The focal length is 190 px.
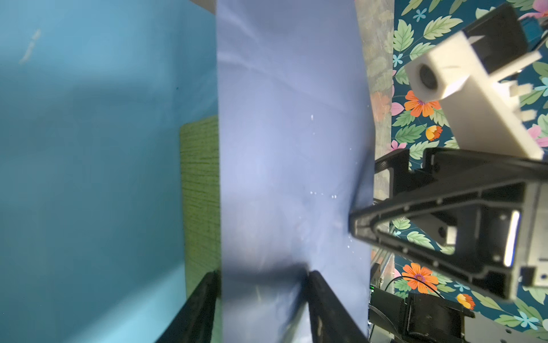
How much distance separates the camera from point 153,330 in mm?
111

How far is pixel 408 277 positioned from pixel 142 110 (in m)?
0.839

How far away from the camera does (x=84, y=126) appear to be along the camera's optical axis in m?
0.086

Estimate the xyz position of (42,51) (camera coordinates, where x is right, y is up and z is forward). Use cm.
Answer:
(-8.8, 4.5, 7.5)

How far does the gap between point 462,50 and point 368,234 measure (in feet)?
0.383

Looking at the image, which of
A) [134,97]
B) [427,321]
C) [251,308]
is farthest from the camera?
[427,321]

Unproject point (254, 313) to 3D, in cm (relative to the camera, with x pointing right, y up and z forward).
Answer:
(-0.4, -5.4, 7.8)

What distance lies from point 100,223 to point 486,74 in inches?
8.79

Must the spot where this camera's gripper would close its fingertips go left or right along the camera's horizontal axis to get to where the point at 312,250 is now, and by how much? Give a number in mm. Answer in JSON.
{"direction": "right", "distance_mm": 25}

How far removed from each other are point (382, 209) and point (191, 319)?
11.1 cm

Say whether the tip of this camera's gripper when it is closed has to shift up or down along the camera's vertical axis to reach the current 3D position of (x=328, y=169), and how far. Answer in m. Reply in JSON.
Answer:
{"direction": "up", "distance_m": 0.052}

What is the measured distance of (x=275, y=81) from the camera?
0.220 feet

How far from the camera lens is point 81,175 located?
8.6 cm

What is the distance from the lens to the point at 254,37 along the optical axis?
6.2 cm

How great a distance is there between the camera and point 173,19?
0.354 ft

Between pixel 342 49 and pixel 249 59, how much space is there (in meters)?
0.062

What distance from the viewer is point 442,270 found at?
0.363 ft

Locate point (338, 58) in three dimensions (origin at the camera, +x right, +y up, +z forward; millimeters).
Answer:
(36, 52, 93)

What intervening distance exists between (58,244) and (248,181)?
9.0 cm

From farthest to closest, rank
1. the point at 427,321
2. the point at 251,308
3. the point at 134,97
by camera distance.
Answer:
the point at 427,321, the point at 134,97, the point at 251,308

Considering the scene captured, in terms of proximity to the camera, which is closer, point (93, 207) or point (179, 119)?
point (93, 207)

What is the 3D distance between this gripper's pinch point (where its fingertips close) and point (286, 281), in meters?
0.014

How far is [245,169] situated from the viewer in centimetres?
6.3

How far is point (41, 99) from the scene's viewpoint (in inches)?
3.00

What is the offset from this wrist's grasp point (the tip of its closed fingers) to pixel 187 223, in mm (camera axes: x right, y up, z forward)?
(-46, 22, 22)

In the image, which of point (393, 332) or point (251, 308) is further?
point (393, 332)

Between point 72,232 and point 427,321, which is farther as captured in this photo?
point 427,321
